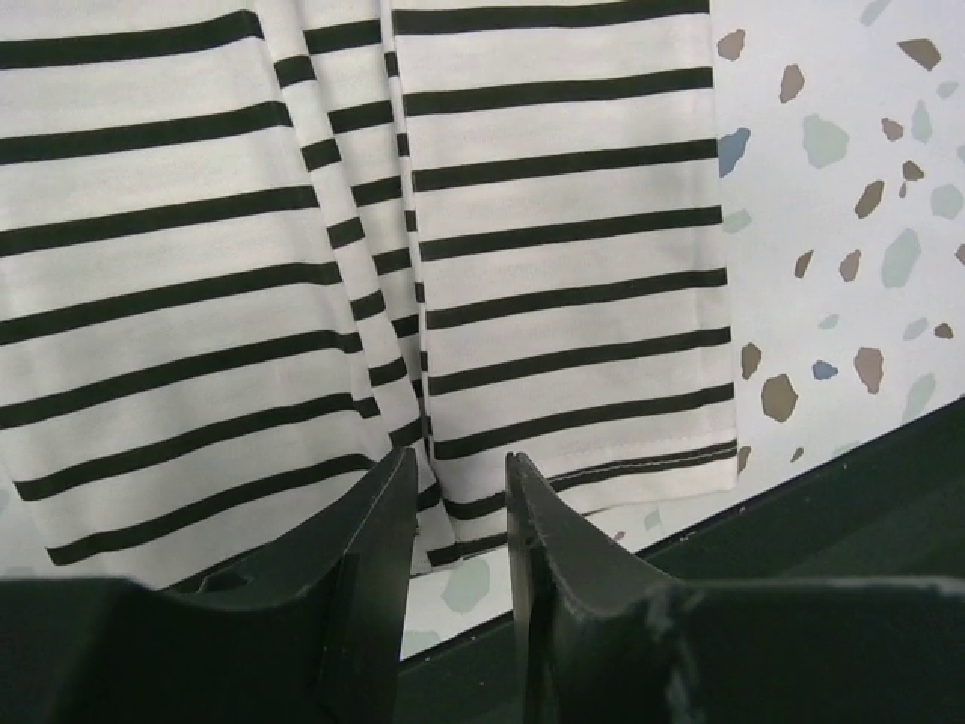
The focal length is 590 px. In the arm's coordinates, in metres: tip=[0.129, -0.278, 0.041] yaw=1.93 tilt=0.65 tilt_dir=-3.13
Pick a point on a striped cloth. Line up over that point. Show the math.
Striped cloth: pixel (312, 234)
Where the gripper would land: (438, 425)
Error right in the picture ≈ -0.032 m
Error up in the picture ≈ 0.056 m
Picture right, in the arm's axes = (cos(yaw), sin(yaw)) = (cos(1.93), sin(1.93)) = (-0.352, 0.936)
Picture up, in the arm's axes = (-sin(yaw), cos(yaw)) = (-0.936, -0.352)
Move = error right × picture right + error up × picture up = -0.032 × (-0.352, 0.936) + 0.056 × (-0.936, -0.352) = (-0.041, -0.050) m
New position = tip + move = (0.129, -0.278) + (-0.041, -0.050) = (0.088, -0.328) m
Distance to move = √((-0.041)² + (-0.050)²) = 0.065 m
Lined up before moving (within 0.02 m)? 0.065 ≥ 0.02, so no
